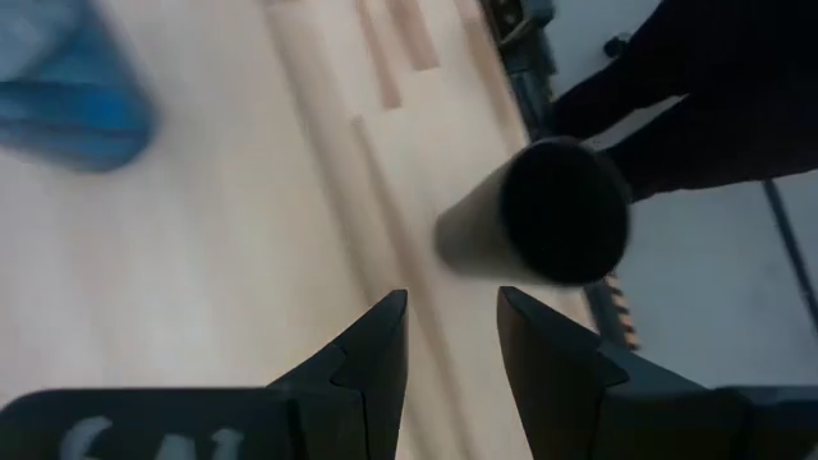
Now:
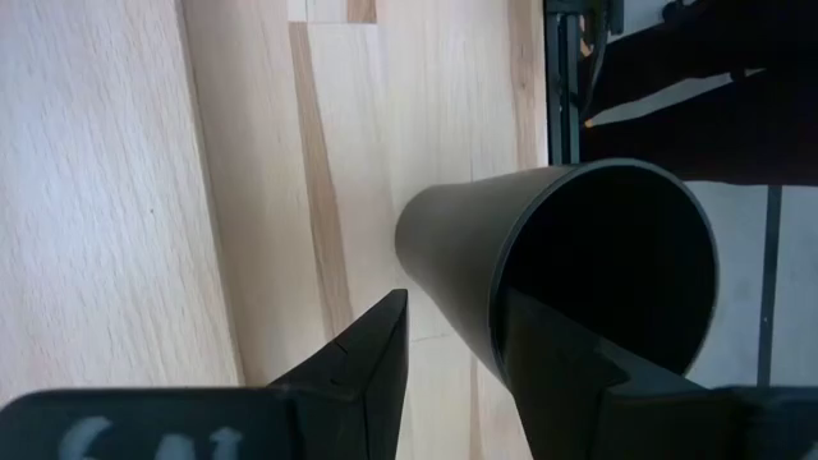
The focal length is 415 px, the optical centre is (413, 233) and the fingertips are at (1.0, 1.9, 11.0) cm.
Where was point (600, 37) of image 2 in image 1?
[545, 80]
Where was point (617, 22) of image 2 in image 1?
[554, 68]
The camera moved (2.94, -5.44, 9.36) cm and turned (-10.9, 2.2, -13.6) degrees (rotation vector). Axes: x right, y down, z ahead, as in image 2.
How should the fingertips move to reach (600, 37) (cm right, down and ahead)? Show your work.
Same point in image 1: (545, 80)
Lens distortion: small, but there's too little parallax to triangulate reliably
Depth by eye ≈ 24.8 cm
Right of the camera ≈ 11.3 cm
Down from the camera ≈ -11.8 cm
Offset = (right, down, depth) − fingertips = (11.3, -11.8, 24.8) − (1.0, 1.9, 11.0) = (10.3, -13.7, 13.8) cm
Would the fingertips close on that exact spot? no
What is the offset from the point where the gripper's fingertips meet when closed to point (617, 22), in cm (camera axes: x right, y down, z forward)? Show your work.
Same point in image 1: (554, 68)
Lens distortion: small
Corrected for the turn = (554, 68) rotated by (10.9, -2.2, 13.6) degrees = (596, 13)
Shift in x = 596 − 617 = -21 px
Pixels from centre = 596 − 413 = 183 px
Depth = (focal length × move right − pixels from centre × move ahead) / shift = (415 × 2.94 − 183 × 9.36) / (-21) = (1220.1 − 1712.88) / (-21) = -492.78 / (-21) = 23.5 cm
Right of the camera ≈ 11.8 cm
Down from the camera ≈ -12.1 cm
Offset = (right, down, depth) − fingertips = (11.8, -12.1, 23.5) − (1.0, 1.9, 11.0) = (10.8, -14.0, 12.5) cm
Would the fingertips close on that exact spot? no
